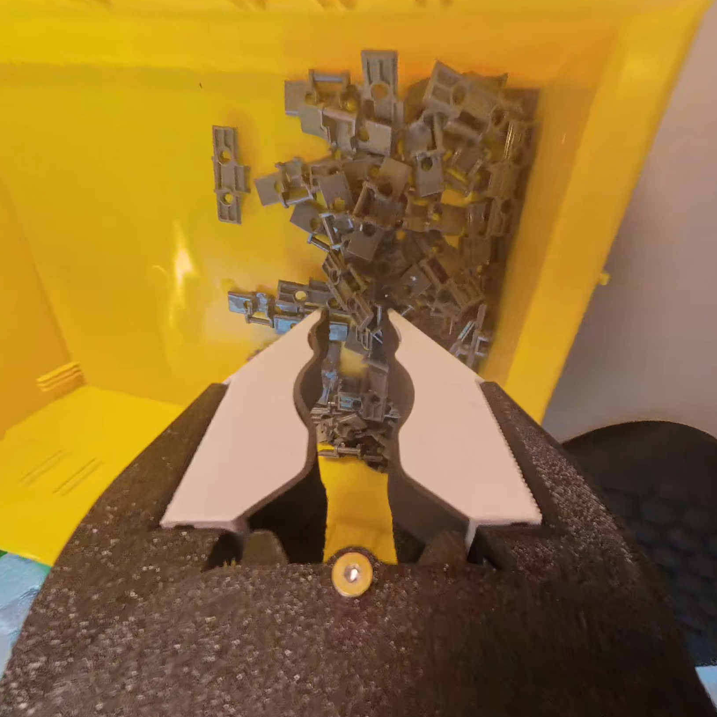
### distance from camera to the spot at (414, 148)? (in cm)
around 12.9 cm

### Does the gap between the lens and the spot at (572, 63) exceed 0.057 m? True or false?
true

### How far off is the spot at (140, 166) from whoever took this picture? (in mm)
around 166 mm

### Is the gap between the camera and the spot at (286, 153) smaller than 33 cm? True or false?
true

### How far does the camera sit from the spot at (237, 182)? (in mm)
around 155 mm

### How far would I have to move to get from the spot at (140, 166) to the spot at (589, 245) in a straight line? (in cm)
around 19.0 cm

